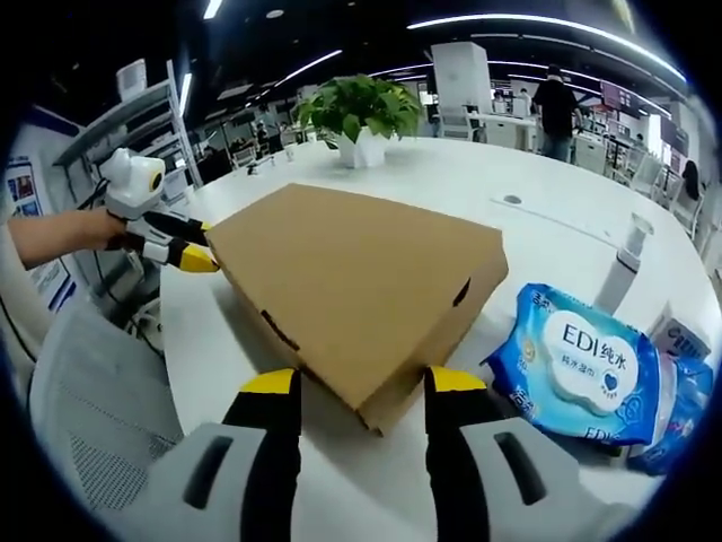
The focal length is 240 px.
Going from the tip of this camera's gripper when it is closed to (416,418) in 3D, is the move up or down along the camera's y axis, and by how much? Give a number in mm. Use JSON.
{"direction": "down", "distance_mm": 56}

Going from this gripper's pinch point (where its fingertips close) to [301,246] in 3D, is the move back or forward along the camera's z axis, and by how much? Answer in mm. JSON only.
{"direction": "forward", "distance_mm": 35}

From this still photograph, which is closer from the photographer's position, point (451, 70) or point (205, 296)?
point (205, 296)

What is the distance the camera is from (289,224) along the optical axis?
0.20m

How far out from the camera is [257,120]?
4982mm

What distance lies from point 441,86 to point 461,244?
5874 millimetres

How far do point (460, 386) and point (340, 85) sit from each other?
0.66 meters

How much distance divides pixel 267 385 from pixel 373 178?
56.2 cm

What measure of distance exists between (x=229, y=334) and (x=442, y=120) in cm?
349.0

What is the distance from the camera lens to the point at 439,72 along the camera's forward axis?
3.81 m

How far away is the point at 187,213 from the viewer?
2.505ft

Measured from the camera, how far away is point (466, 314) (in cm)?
12.6

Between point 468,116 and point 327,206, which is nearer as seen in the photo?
point 327,206

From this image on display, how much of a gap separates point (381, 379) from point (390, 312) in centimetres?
3.4

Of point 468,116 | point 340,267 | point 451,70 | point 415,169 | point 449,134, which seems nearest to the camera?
point 340,267

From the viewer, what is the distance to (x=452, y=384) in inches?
3.37

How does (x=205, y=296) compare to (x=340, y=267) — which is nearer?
(x=340, y=267)

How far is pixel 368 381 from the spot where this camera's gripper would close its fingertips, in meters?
0.05

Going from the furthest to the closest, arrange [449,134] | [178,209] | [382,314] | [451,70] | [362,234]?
[451,70]
[449,134]
[178,209]
[362,234]
[382,314]

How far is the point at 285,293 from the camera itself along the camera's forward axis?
0.13 m

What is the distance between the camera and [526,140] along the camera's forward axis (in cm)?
232.1

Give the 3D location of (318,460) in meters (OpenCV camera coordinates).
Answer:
(-0.031, 0.140, 0.128)

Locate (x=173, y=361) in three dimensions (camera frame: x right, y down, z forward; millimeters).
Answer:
(-236, 119, 209)

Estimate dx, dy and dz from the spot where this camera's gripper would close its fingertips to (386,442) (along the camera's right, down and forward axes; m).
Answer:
(0.006, 0.069, 0.007)

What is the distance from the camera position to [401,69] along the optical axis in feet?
14.63

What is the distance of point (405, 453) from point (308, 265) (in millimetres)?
146

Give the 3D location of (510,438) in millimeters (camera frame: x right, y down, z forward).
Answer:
(45, 52, 47)
